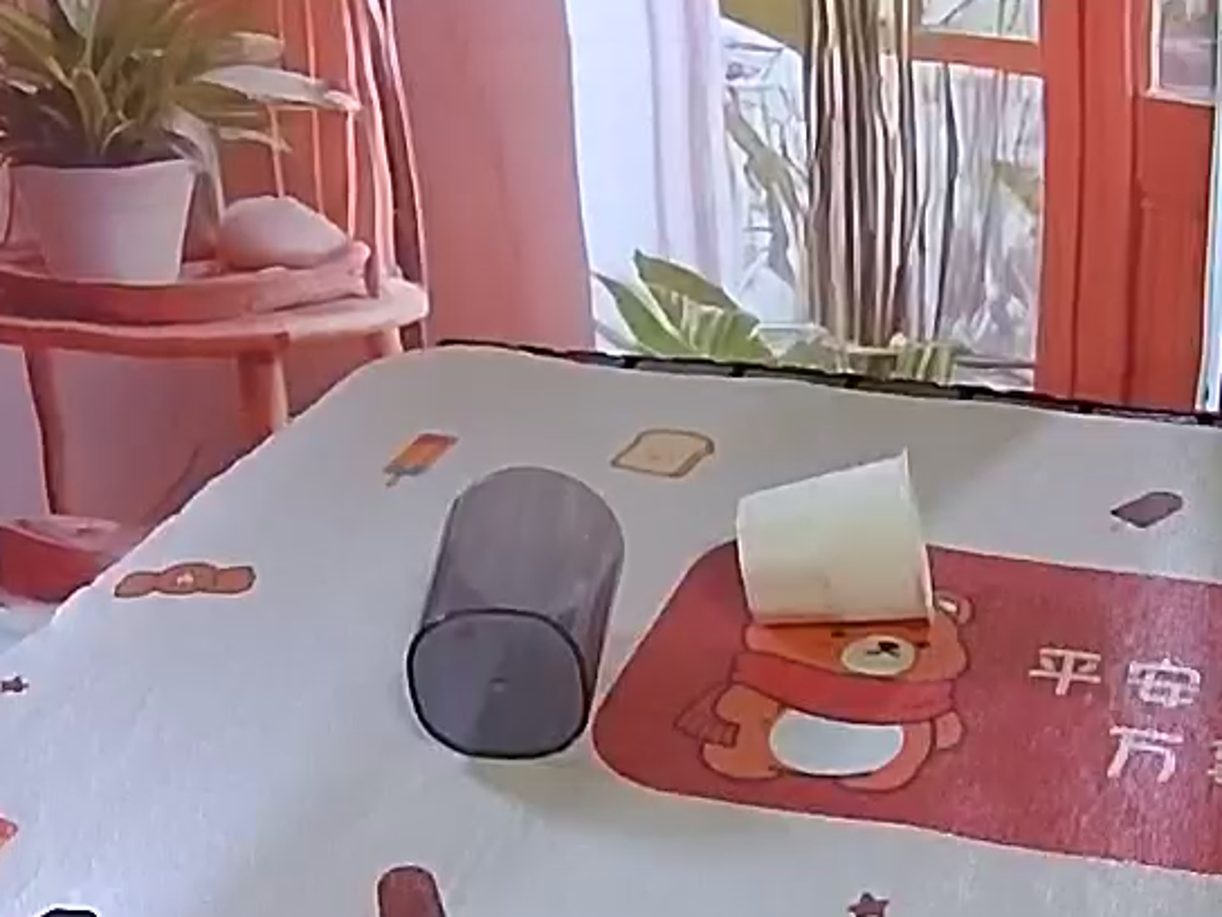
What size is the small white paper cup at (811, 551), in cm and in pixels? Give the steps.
Actual span ≈ 6.8 cm
Edge pixels: (739, 564), (921, 533)
Apparent span = sqrt((921 - 739)^2 + (564 - 533)^2) = 185 px
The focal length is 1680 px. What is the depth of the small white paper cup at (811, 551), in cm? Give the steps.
Distance from the camera = focal length * actual span / apparent span = 1680 * 6.8 / 185 = 61.8 cm
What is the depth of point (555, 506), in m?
0.634
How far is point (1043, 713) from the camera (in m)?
0.584
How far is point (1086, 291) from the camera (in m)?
0.989
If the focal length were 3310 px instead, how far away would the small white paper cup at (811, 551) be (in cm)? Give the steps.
Distance from the camera = focal length * actual span / apparent span = 3310 * 6.8 / 185 = 121.7 cm
